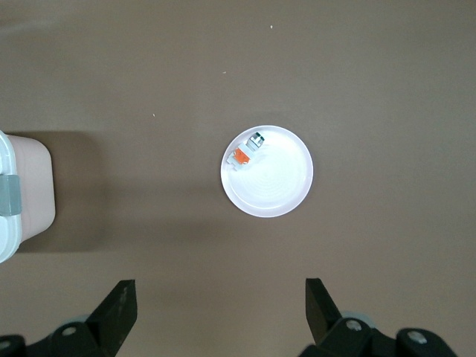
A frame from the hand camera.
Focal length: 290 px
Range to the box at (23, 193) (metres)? 0.50 metres
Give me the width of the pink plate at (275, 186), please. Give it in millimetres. 186 millimetres
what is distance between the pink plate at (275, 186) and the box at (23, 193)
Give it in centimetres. 46 centimetres
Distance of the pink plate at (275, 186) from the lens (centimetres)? 60 centimetres
